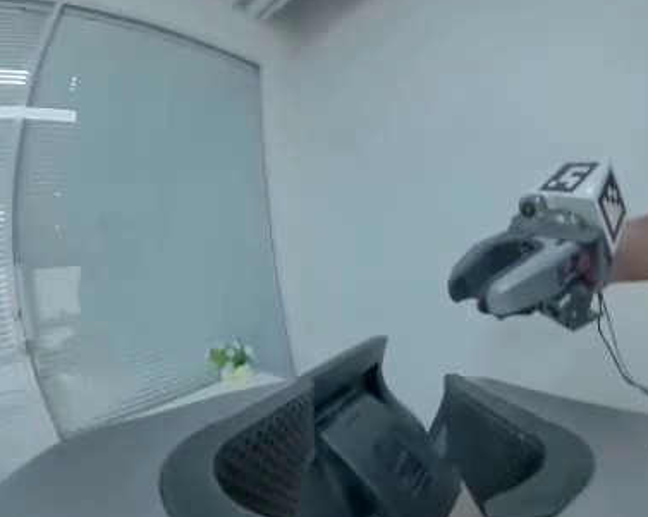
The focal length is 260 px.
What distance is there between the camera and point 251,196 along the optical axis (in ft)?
4.226

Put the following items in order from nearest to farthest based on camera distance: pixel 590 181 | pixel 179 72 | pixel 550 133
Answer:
pixel 590 181 → pixel 550 133 → pixel 179 72

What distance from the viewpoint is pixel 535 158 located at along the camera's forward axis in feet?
2.391

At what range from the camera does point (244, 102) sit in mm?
1275

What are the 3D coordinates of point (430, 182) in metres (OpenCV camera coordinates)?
(0.442, -0.328, 1.011)

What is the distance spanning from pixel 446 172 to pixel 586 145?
569 millimetres

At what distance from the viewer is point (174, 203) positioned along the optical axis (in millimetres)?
1024

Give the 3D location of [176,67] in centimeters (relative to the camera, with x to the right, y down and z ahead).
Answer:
(-71.3, -85.4, 100.4)

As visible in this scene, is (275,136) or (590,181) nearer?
(590,181)

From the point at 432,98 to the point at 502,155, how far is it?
41.5cm

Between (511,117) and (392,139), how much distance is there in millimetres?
528

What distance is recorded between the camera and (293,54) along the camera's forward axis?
1.504 m

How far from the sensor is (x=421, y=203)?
3.411 feet

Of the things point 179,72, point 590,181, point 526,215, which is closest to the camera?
point 590,181

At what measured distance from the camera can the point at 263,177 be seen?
4.379 ft

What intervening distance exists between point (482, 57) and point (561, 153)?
547mm

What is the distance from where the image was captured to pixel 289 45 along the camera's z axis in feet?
4.871

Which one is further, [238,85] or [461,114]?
[238,85]

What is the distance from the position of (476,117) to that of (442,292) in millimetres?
754

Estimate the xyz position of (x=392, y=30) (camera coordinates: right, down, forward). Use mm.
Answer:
(294, -1203, 1069)

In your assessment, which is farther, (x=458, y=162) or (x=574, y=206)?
(x=458, y=162)

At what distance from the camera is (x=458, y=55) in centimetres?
87.7
